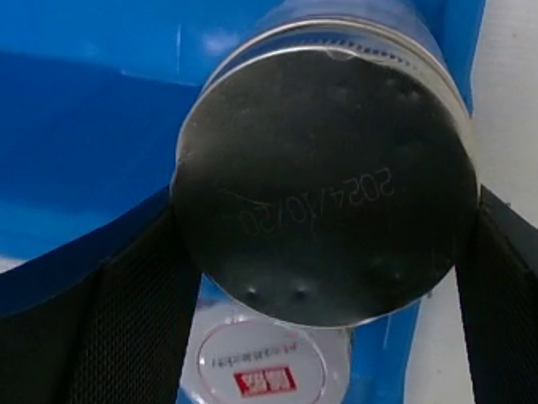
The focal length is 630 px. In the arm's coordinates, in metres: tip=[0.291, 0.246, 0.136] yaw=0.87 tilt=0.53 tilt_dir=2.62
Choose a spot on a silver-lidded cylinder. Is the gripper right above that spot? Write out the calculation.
Silver-lidded cylinder: at (328, 178)
Going straight down, the gripper lands at: (331, 186)
Error right in the image ≈ 0.004 m
Error up in the image ≈ 0.017 m
Image right, in the arm's axes = (cos(yaw), sin(yaw)) = (cos(0.87), sin(0.87)) = (0.645, 0.764)
Image up, in the arm's axes = (-sin(yaw), cos(yaw)) = (-0.764, 0.645)
Move = error right × image right + error up × image up = 0.004 × (0.645, 0.764) + 0.017 × (-0.764, 0.645) = (-0.010, 0.014) m
Goal = tip + move = (0.291, 0.246) + (-0.010, 0.014) = (0.281, 0.260) m
Distance to move = √((-0.010)² + 0.014²) = 0.017 m
Lined up (within 0.02 m)? 0.017 < 0.02, so yes
